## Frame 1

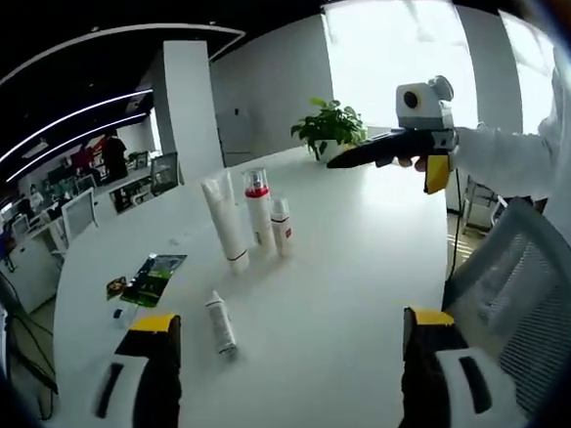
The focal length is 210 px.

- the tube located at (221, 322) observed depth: 23.9 centimetres
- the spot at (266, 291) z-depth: 32.0 centimetres
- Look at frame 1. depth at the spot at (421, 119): 19.7 centimetres
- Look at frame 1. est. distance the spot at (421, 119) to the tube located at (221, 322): 37.0 centimetres
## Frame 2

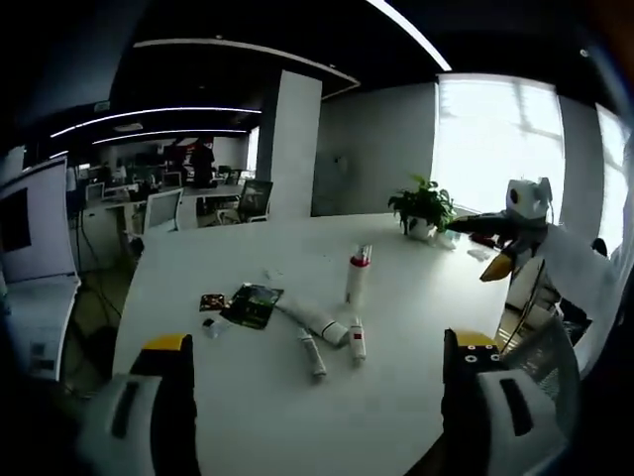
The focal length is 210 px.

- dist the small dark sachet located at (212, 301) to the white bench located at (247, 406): 29.5 centimetres
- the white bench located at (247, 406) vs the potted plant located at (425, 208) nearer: the white bench
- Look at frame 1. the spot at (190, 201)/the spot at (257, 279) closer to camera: the spot at (257, 279)
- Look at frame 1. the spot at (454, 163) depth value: 20.1 centimetres
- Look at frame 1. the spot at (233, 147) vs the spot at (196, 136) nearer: the spot at (196, 136)
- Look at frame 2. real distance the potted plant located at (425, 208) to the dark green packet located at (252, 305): 97.3 centimetres
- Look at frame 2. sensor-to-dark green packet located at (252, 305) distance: 46.4 centimetres
